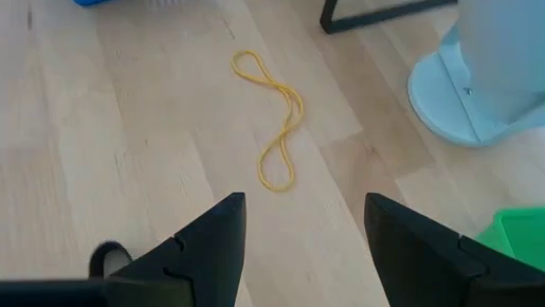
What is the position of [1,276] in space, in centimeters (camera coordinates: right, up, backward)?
(-16.8, -7.7, -21.5)

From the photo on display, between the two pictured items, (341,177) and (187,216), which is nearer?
(187,216)

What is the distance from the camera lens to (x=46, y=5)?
311 millimetres

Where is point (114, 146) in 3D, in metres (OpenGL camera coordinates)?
(-0.119, 0.005, -0.262)

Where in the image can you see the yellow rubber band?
[287,128]

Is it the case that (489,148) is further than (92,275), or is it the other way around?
(489,148)

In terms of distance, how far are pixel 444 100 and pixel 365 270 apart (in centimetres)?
17.5

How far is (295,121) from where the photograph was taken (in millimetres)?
294

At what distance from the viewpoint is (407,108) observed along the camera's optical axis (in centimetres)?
31.6

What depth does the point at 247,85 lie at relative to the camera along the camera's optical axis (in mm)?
304

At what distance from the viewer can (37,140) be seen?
10.08 inches

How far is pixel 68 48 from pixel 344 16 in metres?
0.264

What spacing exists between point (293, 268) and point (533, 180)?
23.3 centimetres

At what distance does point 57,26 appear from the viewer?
0.991 ft

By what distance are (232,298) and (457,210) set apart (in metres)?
0.251

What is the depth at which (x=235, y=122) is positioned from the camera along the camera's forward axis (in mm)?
285

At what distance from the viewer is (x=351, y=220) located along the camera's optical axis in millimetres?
262

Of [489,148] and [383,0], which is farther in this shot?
[383,0]
